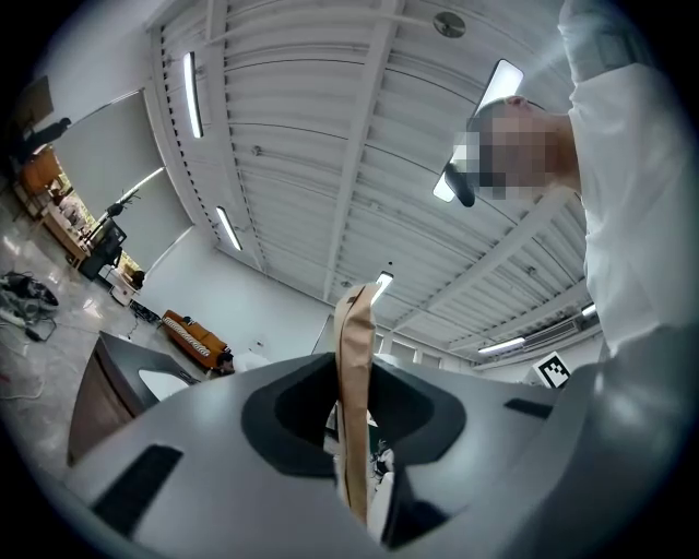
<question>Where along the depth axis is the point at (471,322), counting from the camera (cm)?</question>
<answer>~296.4 cm</answer>
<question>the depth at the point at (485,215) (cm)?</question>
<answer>~141.5 cm</answer>
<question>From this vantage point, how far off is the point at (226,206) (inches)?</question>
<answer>~111.1 in</answer>
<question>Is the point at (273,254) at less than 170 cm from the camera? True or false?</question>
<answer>false</answer>
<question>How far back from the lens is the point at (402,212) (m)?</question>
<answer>~1.795 m</answer>
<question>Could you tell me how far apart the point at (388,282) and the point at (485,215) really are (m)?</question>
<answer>~1.479 m</answer>
